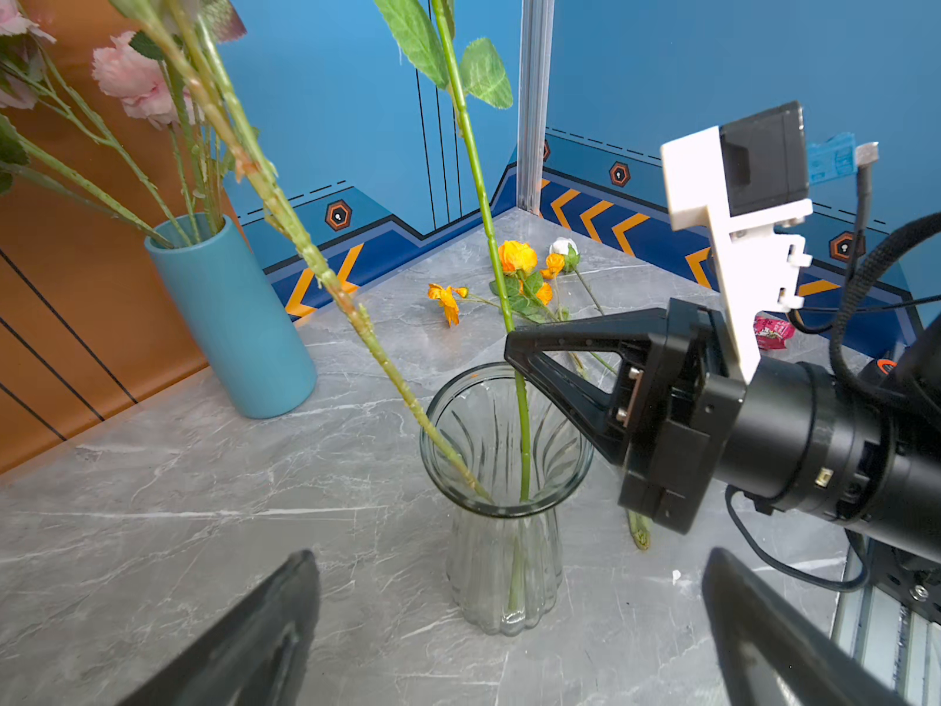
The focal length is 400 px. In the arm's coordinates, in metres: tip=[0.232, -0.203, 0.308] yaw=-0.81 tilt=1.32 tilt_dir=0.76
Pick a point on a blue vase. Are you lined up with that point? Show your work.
Blue vase: at (226, 300)
Going straight down, the gripper lands: below the image
Offset right in the image ≈ -0.272 m
Offset up in the image ≈ 0.283 m
Image right, in the arm's axes = (cos(yaw), sin(yaw)) = (cos(-0.81), sin(-0.81)) = (0.689, -0.724)
Image up, in the arm's axes = (-sin(yaw), cos(yaw)) = (0.724, 0.689)
Move = offset right · image right + offset up · image up = -0.272 · (0.689, -0.724) + 0.283 · (0.724, 0.689) = (0.017, 0.392) m
New position = tip + move = (0.232, -0.203) + (0.017, 0.392) = (0.249, 0.189) m
Distance to move = √(0.017² + 0.392²) = 0.392 m
Lined up (within 0.02 m)? 0.392 ≥ 0.02, so no
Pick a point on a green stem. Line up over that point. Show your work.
Green stem: at (457, 99)
Going straight down, the gripper lands: below the image
Offset right in the image ≈ -0.025 m
Offset up in the image ≈ 0.166 m
Image right, in the arm's axes = (cos(yaw), sin(yaw)) = (cos(-0.81), sin(-0.81)) = (0.689, -0.724)
Image up, in the arm's axes = (-sin(yaw), cos(yaw)) = (0.724, 0.689)
Move = offset right · image right + offset up · image up = -0.025 · (0.689, -0.724) + 0.166 · (0.724, 0.689) = (0.103, 0.132) m
New position = tip + move = (0.232, -0.203) + (0.103, 0.132) = (0.335, -0.071) m
Distance to move = √(0.103² + 0.132²) = 0.167 m
Lined up before moving (within 0.02 m)? 0.167 ≥ 0.02, so no
